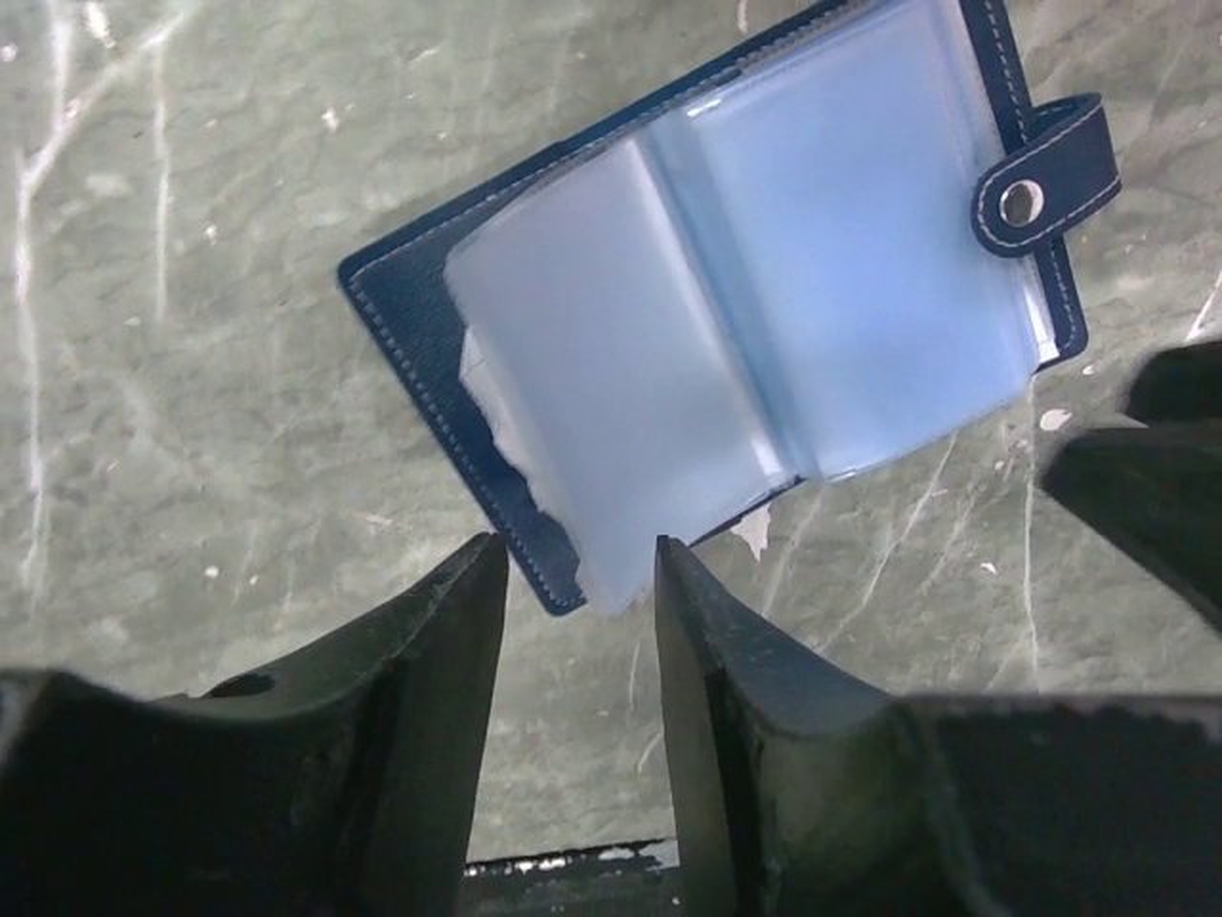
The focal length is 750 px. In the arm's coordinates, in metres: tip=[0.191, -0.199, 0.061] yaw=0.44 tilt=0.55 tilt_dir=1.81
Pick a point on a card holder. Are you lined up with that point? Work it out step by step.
Card holder: pixel (791, 268)
Where the gripper would land: (603, 507)
Gap right in the image ≈ 0.043 m
Gap up in the image ≈ 0.052 m
Image right, in the arm's axes = (cos(yaw), sin(yaw)) = (cos(0.44), sin(0.44)) = (0.905, 0.426)
Image up, in the arm's axes = (-sin(yaw), cos(yaw)) = (-0.426, 0.905)
Move = gap right × image right + gap up × image up = 0.043 × (0.905, 0.426) + 0.052 × (-0.426, 0.905) = (0.017, 0.065) m
New position = tip + move = (0.191, -0.199) + (0.017, 0.065) = (0.208, -0.134) m
Distance to move = √(0.017² + 0.065²) = 0.067 m
Lined up (within 0.02 m)? 0.067 ≥ 0.02, so no
